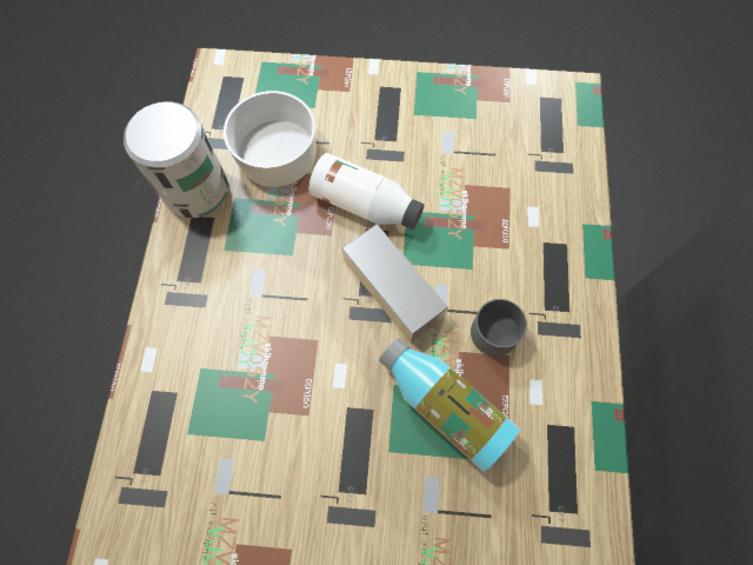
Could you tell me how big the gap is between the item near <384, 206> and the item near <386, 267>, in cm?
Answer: 0.7
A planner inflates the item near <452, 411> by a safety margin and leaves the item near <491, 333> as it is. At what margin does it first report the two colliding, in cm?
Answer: 4.0
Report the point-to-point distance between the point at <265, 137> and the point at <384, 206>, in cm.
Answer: 18.2
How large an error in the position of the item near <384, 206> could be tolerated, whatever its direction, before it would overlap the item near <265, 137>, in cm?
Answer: 1.8
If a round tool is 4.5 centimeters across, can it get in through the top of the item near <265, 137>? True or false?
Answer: true
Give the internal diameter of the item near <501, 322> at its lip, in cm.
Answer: 4.6
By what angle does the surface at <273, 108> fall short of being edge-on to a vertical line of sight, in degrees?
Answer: 6
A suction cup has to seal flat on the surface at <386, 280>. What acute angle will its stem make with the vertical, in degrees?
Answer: 0
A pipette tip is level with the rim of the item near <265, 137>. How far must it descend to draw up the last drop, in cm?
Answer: 4.3
